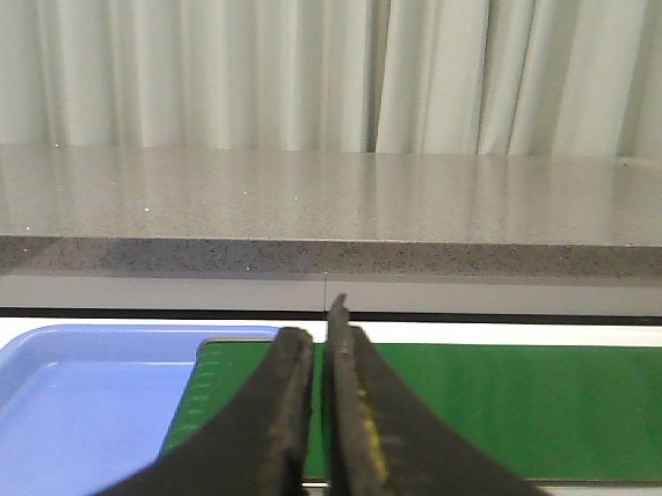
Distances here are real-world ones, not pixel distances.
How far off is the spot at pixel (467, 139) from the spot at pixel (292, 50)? Approximately 400 millimeters.
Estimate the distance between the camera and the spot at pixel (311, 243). Approximately 614 millimeters.
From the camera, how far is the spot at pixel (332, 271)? Approximately 628 millimeters.
